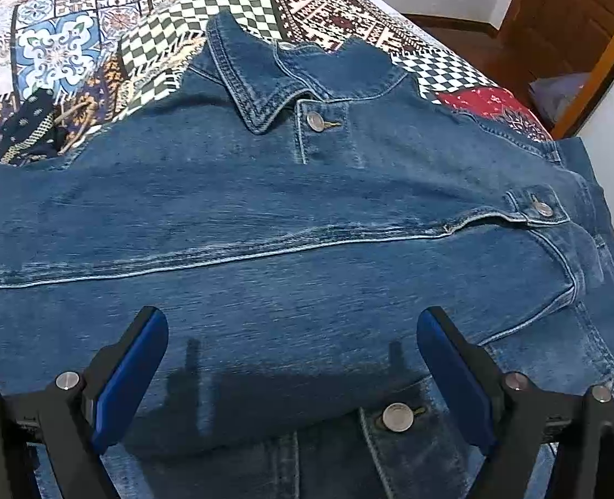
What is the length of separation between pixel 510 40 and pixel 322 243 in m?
2.18

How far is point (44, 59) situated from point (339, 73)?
15.73 inches

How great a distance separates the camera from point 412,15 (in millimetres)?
1430

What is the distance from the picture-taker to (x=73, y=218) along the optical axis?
181mm

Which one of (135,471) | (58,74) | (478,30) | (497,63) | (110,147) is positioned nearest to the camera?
(135,471)

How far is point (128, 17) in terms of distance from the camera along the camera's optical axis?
34.7cm

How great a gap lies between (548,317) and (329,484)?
0.18 m

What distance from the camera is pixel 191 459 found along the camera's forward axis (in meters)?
0.14

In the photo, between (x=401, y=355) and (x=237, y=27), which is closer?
(x=401, y=355)

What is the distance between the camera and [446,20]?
149.1cm

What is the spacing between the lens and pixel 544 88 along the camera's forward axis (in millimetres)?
1148

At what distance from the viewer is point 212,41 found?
21.2 centimetres

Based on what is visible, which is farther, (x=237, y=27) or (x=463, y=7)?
(x=463, y=7)

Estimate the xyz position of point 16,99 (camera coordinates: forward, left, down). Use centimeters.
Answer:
(28.6, 38.2, -18.8)

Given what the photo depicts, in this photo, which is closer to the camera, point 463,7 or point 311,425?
point 311,425

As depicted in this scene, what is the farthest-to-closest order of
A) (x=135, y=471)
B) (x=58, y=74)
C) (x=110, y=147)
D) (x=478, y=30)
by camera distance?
1. (x=478, y=30)
2. (x=58, y=74)
3. (x=110, y=147)
4. (x=135, y=471)

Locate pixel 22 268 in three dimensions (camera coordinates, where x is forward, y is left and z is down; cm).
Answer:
(15.7, 17.8, 1.7)

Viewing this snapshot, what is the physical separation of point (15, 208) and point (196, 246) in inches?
5.54

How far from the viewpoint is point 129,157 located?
8.05 inches

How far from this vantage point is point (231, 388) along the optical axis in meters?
0.15

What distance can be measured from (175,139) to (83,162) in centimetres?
7.5

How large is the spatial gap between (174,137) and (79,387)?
0.19 metres

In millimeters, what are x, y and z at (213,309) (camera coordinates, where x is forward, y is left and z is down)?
(172, 49, 33)
